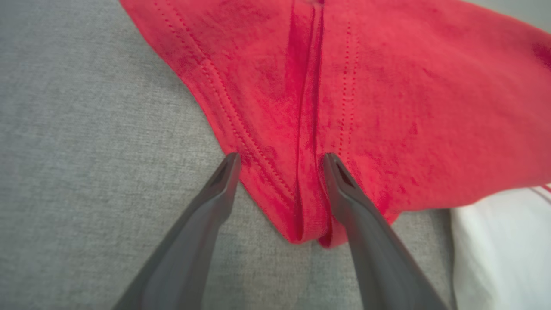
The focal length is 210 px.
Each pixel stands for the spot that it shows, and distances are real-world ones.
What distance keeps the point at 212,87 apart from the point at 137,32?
6.2 cm

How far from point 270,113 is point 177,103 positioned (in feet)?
0.158

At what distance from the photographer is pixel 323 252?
94mm

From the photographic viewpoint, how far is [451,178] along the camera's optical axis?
106 millimetres

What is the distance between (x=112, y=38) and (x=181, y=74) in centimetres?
5.0

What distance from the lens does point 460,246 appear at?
0.324 ft

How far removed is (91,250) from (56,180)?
0.035m

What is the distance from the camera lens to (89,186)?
8.8 centimetres

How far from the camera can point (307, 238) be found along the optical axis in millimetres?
92

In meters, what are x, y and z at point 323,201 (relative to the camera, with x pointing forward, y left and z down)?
(0.099, -0.023, 0.025)

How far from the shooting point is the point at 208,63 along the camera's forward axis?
0.112 meters

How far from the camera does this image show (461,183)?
106 millimetres

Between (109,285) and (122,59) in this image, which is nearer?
(109,285)

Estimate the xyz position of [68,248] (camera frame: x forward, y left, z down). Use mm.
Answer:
(79, 83, 40)

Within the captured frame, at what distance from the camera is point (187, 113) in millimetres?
107

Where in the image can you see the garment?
(387, 108)
